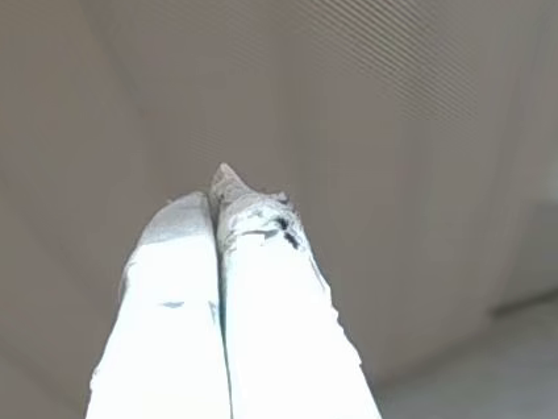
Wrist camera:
In this picture, how far from the camera is point [436, 316] in cm? Answer in JSON.
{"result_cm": 60.8}
Depth check: which is nearer the camera, point [387, 260] or point [524, 355]? Answer in JSON.
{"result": "point [387, 260]"}
At what distance from the camera does point [534, 322] appear in cm? Answer in JSON.
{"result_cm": 73.3}
